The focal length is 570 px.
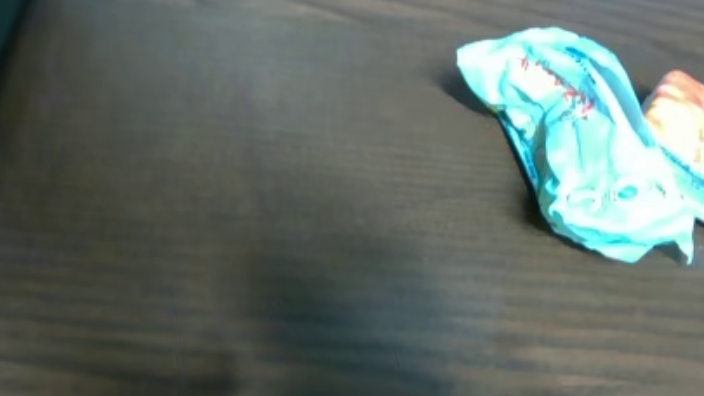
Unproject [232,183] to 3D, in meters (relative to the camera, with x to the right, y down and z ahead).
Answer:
(-0.045, -0.005, 0.220)

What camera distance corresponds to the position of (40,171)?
21.3 centimetres

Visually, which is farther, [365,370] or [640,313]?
[640,313]

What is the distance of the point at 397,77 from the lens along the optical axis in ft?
0.860

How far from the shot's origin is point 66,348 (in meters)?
0.179

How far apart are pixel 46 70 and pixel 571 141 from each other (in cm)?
20.8

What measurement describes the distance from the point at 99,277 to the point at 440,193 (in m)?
0.128

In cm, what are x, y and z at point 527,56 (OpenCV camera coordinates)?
(7.2, -5.7, 22.8)

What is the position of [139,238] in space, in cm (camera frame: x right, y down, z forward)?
(-7.3, 1.5, 20.3)

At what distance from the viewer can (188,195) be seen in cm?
21.4

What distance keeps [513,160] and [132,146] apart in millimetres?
155

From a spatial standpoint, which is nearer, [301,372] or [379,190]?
[301,372]

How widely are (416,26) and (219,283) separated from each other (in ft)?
0.532

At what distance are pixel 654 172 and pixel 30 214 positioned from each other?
0.223 meters

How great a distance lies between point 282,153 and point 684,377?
0.176 meters

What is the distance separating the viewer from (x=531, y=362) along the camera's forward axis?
0.194 metres

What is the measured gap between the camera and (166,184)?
21.6cm

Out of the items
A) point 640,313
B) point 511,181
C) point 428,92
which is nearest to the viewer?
point 640,313

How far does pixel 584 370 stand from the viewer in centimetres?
19.4

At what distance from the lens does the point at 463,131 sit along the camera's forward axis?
0.249m

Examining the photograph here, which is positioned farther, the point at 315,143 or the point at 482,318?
the point at 315,143

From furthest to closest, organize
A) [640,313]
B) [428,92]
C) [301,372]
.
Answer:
[428,92], [640,313], [301,372]

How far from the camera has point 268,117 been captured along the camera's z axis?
24.0 cm
